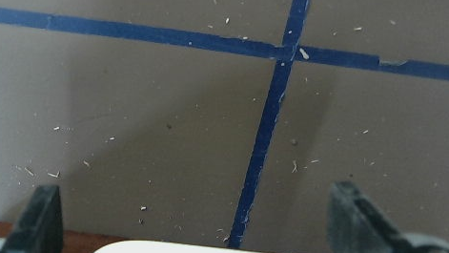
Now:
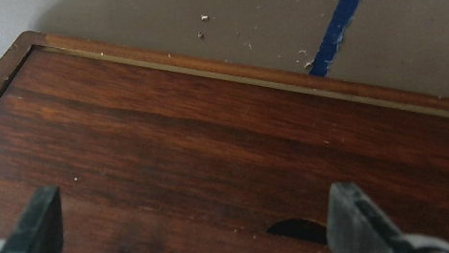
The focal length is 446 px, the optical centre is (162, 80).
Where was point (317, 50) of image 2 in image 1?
[231, 228]
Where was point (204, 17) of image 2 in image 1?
[143, 208]
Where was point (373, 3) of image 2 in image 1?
[265, 194]
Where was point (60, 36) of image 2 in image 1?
hidden
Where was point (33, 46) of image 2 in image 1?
out of view
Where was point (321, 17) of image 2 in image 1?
[230, 205]
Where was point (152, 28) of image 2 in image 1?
[101, 217]
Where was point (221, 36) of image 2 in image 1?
[157, 221]
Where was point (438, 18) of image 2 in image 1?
[311, 202]
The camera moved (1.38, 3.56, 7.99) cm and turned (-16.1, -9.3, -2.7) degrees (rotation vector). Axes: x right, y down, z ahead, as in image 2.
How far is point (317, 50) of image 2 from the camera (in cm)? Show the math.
In image 1: (231, 228)
Lens distortion: small
Without the rotation = (231, 228) rotated by (16.1, 9.3, 2.7) degrees = (298, 105)
Disparity in y = 105 − 50 = 55 px
Pixels from centre = 105 − 80 = 25 px
Depth = (focal length × move down − pixels from centre × move ahead) / disparity = (446 × 3.56 − 25 × 7.99) / 55 = (1587.76 − 199.75) / 55 = 1388.01 / 55 = 25.2 cm
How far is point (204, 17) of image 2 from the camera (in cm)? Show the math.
In image 1: (143, 208)
Lens distortion: small
Without the rotation = (143, 208) rotated by (16.1, 9.3, 2.7) degrees = (213, 80)
Disparity in y = 80 − 17 = 63 px
Pixels from centre = 80 − 80 = 0 px
Depth = (focal length × move down − pixels from centre × move ahead) / disparity = (446 × 3.56 − 0 × 7.99) / 63 = (1587.76 − 0) / 63 = 1587.76 / 63 = 25.2 cm
